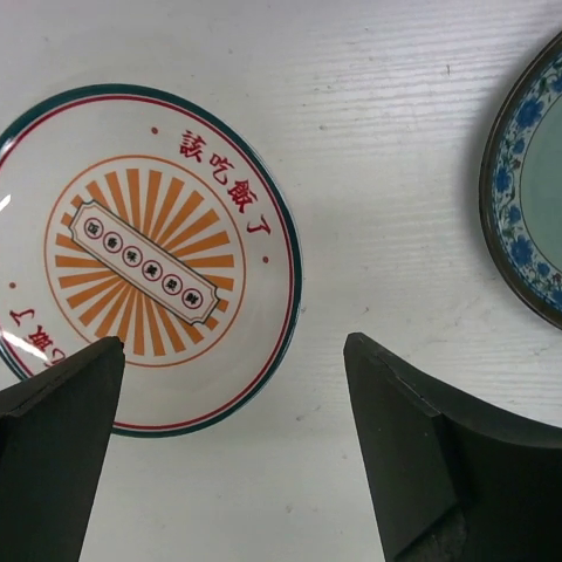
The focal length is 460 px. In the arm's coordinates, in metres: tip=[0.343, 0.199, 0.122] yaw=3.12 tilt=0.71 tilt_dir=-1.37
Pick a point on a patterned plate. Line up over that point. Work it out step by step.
Patterned plate: pixel (549, 190)
Spot straight below the gripper: (271, 292)
Error right in the picture ≈ 0.124 m
Error up in the picture ≈ 0.049 m
Picture right, in the arm's axes = (cos(yaw), sin(yaw)) = (cos(3.12), sin(3.12)) = (-1.000, 0.022)
Picture up, in the arm's axes = (-sin(yaw), cos(yaw)) = (-0.022, -1.000)
Move = error right * picture right + error up * picture up = 0.124 * (-1.000, 0.022) + 0.049 * (-0.022, -1.000) = (-0.125, -0.046) m
Goal = tip + move = (0.343, 0.199) + (-0.125, -0.046) = (0.218, 0.153) m
Length of the move = sqrt((-0.125)^2 + (-0.046)^2) = 0.133 m
Lined up already (within 0.02 m)? 0.133 >= 0.02, so no
